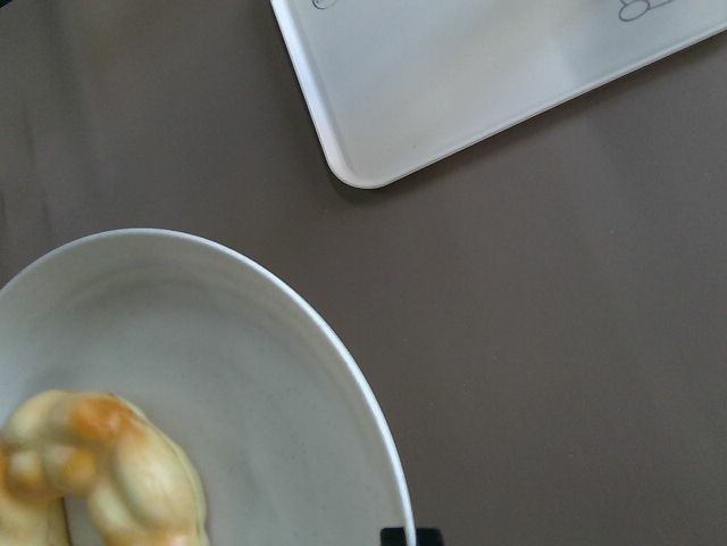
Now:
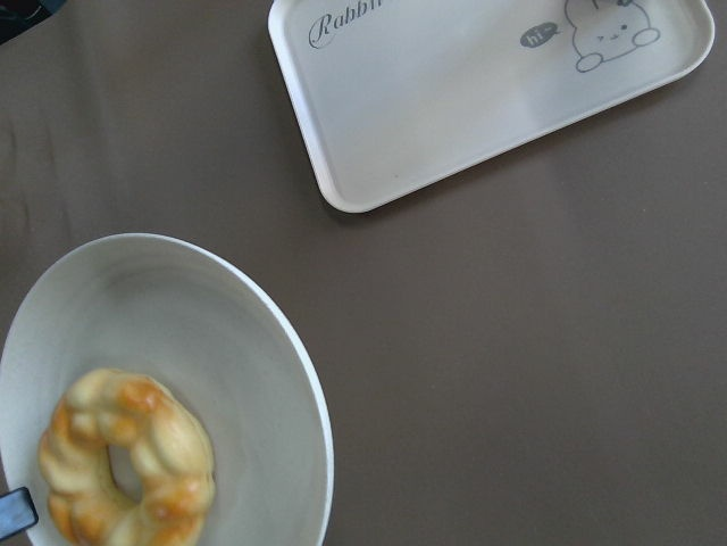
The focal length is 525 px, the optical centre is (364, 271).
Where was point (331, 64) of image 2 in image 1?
[337, 25]
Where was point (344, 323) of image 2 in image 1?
[358, 314]
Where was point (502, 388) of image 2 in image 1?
[545, 384]
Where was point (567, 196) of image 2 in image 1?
[614, 161]
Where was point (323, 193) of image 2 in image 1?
[331, 168]
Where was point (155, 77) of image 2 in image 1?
[142, 49]
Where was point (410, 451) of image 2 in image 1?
[438, 459]
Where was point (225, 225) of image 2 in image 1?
[221, 208]
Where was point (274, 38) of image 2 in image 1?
[274, 0]
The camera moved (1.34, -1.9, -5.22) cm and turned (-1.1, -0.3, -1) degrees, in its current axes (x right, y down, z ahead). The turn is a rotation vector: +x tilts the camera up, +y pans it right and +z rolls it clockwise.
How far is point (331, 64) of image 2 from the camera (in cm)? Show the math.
Match in image 1: (337, 25)
Lens distortion: small
Without the rotation = (337, 25) rotated by (1.1, 0.3, 1) degrees = (344, 12)
Shift in y = 12 - 64 = -52 px
Pixels from centre = 12 - 271 = -259 px
Depth = (focal length · move down - pixels from centre · move ahead) / shift = (525 · (-1.9) - (-259) · (-5.22)) / (-52) = (-997.5 - 1351.98) / (-52) = -2349.48 / (-52) = 45.2 cm
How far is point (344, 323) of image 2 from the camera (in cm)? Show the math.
Match in image 1: (358, 314)
Lens distortion: small
Without the rotation = (358, 314) rotated by (1.1, 0.3, 1) degrees = (360, 304)
Shift in y = 304 - 323 = -19 px
Pixels from centre = 304 - 271 = 33 px
Depth = (focal length · move down - pixels from centre · move ahead) / shift = (525 · (-1.9) - 33 · (-5.22)) / (-19) = (-997.5 - (-172.26)) / (-19) = -825.24 / (-19) = 43.4 cm
